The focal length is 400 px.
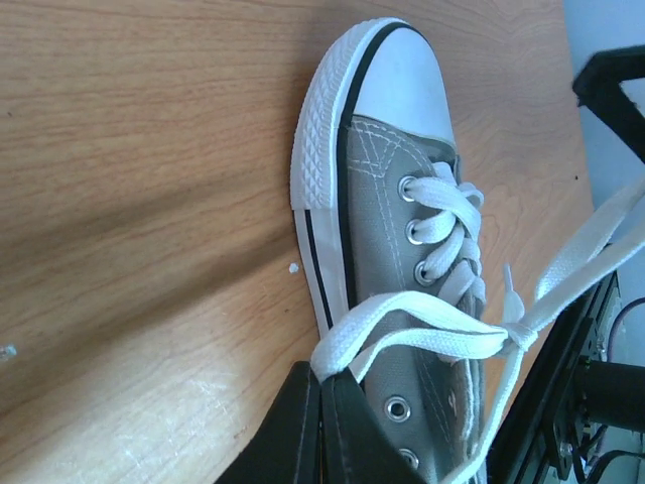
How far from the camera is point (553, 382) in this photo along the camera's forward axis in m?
0.373

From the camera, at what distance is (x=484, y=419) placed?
138 millimetres

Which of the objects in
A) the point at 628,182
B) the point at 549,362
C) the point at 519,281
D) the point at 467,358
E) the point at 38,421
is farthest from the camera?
the point at 628,182

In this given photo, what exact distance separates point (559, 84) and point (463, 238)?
1.461 feet

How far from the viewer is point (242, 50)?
149mm

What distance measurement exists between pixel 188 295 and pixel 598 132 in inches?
25.94

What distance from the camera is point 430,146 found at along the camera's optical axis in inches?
6.17

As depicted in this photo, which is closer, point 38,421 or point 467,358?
point 38,421

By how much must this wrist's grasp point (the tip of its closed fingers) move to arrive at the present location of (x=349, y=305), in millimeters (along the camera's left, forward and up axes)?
(-11, 54, 11)

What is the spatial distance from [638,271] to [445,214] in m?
0.658

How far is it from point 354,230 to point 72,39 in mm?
102

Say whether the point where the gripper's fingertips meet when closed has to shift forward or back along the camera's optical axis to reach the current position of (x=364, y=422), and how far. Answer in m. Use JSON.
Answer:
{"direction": "back", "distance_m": 0.033}

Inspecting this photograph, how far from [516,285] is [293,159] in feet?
0.846

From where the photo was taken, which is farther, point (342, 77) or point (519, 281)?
point (519, 281)

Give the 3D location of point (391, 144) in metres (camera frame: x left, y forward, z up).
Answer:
(-0.026, 0.142, 0.036)

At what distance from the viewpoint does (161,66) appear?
0.415 feet

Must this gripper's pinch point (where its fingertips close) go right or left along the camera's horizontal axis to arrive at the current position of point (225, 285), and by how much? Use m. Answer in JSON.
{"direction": "left", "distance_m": 0.033}

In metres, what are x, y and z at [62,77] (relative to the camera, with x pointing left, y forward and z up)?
(0.070, 0.106, 0.046)

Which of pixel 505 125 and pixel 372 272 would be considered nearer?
pixel 372 272

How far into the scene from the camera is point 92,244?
0.358ft

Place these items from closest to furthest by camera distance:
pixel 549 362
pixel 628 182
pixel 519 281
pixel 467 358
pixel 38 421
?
pixel 38 421
pixel 467 358
pixel 519 281
pixel 549 362
pixel 628 182

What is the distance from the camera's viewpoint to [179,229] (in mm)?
127

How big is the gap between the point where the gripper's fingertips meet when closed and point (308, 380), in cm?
1.7

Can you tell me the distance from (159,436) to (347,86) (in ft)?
0.437

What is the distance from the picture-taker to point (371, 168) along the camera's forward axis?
140mm

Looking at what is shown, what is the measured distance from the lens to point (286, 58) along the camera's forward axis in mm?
165

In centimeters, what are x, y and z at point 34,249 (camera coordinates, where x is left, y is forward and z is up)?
(7.3, 10.0, -0.1)
